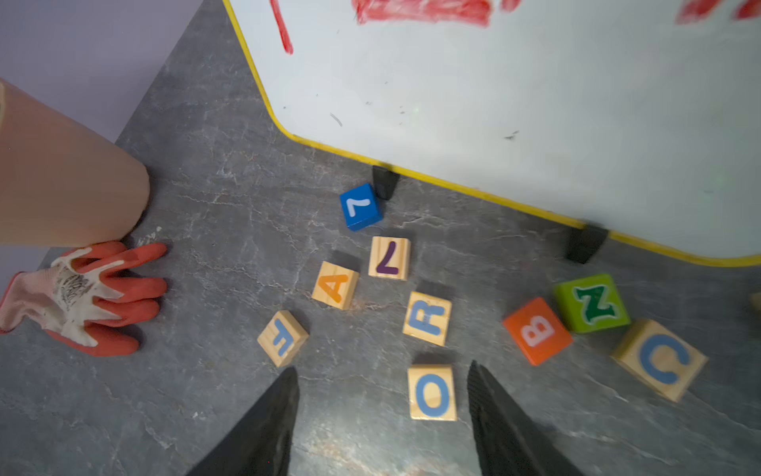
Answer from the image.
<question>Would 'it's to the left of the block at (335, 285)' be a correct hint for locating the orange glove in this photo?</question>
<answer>Yes.</answer>
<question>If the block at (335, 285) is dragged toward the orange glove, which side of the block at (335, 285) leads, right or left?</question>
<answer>Left.</answer>
